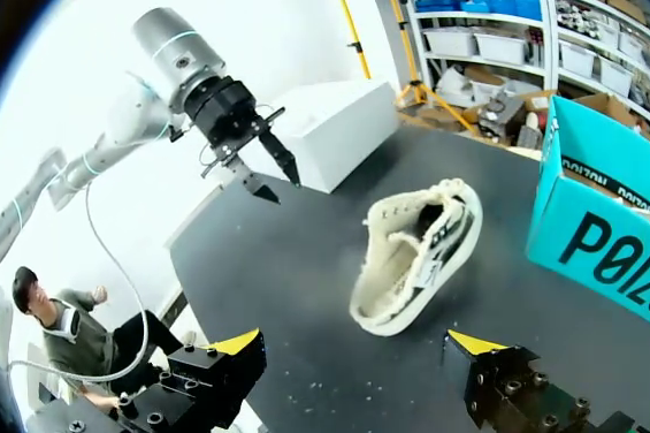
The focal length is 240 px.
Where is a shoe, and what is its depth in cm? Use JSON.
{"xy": [417, 259], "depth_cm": 26.1}
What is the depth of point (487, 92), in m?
1.60
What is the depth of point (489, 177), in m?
0.40
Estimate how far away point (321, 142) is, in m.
0.42
